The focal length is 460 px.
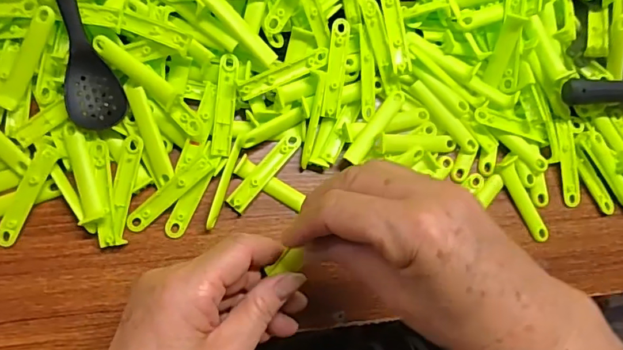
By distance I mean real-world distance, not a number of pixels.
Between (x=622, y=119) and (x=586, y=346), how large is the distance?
0.914ft

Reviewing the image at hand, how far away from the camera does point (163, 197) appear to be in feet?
1.10

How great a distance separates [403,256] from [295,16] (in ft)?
0.70

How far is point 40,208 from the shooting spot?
1.078 feet

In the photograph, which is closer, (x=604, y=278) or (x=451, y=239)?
(x=451, y=239)

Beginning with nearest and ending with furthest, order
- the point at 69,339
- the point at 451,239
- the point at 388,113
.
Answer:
1. the point at 451,239
2. the point at 69,339
3. the point at 388,113

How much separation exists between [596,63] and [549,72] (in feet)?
0.18

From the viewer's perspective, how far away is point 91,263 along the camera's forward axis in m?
0.33

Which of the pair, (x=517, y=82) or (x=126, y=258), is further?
(x=517, y=82)

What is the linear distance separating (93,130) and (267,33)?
147 millimetres

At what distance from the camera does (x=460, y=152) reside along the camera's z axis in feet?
1.28

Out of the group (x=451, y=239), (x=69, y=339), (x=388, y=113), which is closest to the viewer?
(x=451, y=239)

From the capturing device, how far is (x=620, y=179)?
39.4cm

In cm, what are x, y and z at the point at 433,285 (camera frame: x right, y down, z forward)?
(5.5, 5.0, 20.6)

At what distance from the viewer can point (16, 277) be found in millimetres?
321

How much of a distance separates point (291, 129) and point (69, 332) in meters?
0.22

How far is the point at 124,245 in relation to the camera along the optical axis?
33.5 cm

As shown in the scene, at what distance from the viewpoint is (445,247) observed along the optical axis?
0.664ft

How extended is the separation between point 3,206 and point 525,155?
40.5 centimetres

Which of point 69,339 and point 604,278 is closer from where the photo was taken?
point 69,339

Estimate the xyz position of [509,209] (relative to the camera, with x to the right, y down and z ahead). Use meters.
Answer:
(0.168, 0.030, 0.388)

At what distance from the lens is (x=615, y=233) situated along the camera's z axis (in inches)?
15.82

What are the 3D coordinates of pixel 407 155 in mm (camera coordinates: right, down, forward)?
(77, -16, 368)
